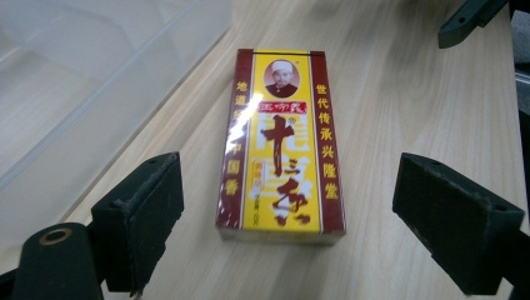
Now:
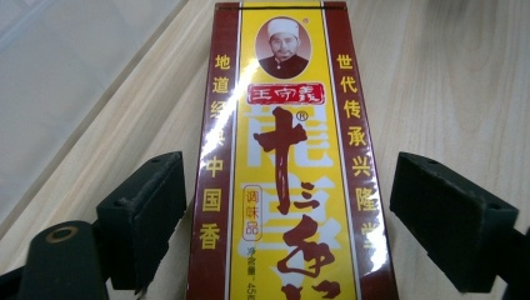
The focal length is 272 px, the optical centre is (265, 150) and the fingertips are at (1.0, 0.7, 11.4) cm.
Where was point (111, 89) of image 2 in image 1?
[162, 103]
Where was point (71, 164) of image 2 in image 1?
[134, 149]
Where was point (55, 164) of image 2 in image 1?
[123, 149]
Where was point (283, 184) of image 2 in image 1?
[278, 160]
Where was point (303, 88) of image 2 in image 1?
[293, 104]
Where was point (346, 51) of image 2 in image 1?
[323, 83]
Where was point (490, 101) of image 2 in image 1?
[425, 121]
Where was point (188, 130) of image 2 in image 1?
[214, 131]
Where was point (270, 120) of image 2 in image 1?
[271, 122]
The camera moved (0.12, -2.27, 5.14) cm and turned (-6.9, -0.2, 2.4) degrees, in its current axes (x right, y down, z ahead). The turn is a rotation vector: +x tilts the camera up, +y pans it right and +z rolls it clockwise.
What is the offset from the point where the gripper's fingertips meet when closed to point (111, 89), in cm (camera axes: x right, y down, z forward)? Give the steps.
Same point in image 1: (162, 103)
Lens distortion: small
Without the rotation = (162, 103) rotated by (6.9, 0.2, -2.4) degrees = (158, 73)
Parallax in x = 158 - 111 = 47 px
Pixels from centre = 158 - 265 = -107 px
Depth = (focal length * move right - pixels from centre * move ahead) / parallax = (272 * 0.12 - (-107) * 5.14) / 47 = (32.64 - (-549.98)) / 47 = 582.62 / 47 = 12.4 cm
Right of the camera = (x - centre x) * depth / focal length = (111 - 265) * 12.4 / 272 = -7.0 cm
Down from the camera = (y - centre y) * depth / focal length = (89 - 150) * 12.4 / 272 = -2.8 cm
Offset = (right, down, depth) - fingertips = (-7.0, -2.8, 12.4) - (1.0, 0.7, 11.4) = (-8.0, -3.5, 1.0) cm
Is that point where the fingertips would close? no
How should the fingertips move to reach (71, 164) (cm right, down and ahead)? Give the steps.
Same point in image 1: (134, 149)
Lens distortion: small
Without the rotation = (134, 149) rotated by (6.9, 0.2, -2.4) degrees = (134, 122)
Parallax in x = 134 - 71 = 63 px
Pixels from centre = 134 - 265 = -131 px
Depth = (focal length * move right - pixels from centre * move ahead) / parallax = (272 * 0.12 - (-131) * 5.14) / 63 = (32.64 - (-673.34)) / 63 = 705.98 / 63 = 11.2 cm
Right of the camera = (x - centre x) * depth / focal length = (71 - 265) * 11.2 / 272 = -8.0 cm
Down from the camera = (y - centre y) * depth / focal length = (164 - 150) * 11.2 / 272 = 0.6 cm
Offset = (right, down, depth) - fingertips = (-8.0, 0.6, 11.2) - (1.0, 0.7, 11.4) = (-9.0, -0.1, -0.2) cm
Is that point where the fingertips would close? no
